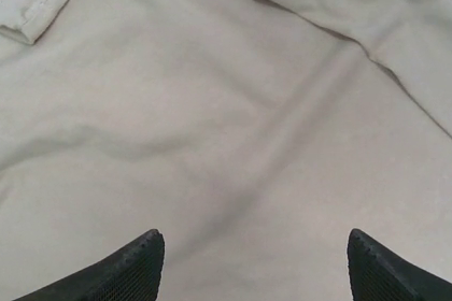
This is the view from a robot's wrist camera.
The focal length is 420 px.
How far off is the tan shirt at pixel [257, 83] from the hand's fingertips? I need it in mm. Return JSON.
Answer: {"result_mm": 136}
